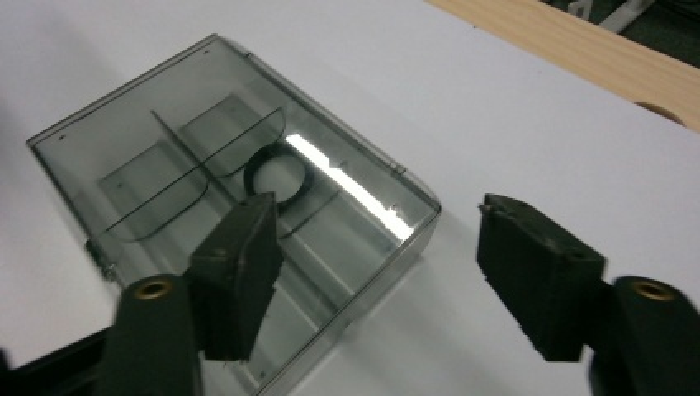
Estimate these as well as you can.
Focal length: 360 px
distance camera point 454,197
around 214mm

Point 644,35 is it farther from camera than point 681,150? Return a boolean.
true

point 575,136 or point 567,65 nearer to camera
point 575,136

